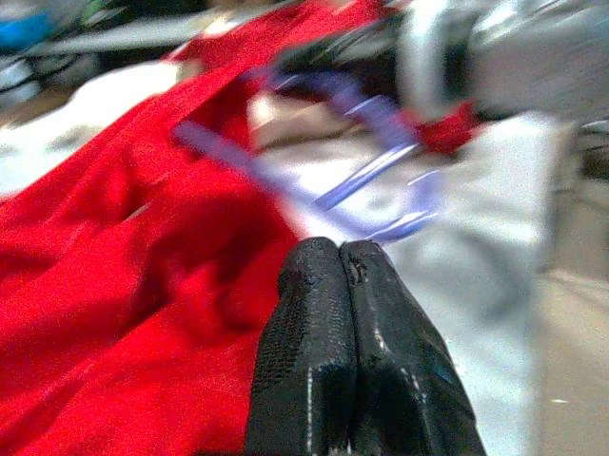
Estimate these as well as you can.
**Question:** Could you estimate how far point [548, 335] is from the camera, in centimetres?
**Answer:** Point [548, 335] sits about 20.2 centimetres away.

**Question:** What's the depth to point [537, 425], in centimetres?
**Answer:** Approximately 16.8 centimetres.

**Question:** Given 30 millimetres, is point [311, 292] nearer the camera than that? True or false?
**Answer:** false

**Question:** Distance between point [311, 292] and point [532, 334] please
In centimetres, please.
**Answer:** Looks like 18.0 centimetres.

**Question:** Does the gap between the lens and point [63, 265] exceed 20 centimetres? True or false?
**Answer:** false

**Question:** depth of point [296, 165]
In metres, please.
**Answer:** It's roughly 0.351 metres from the lens.

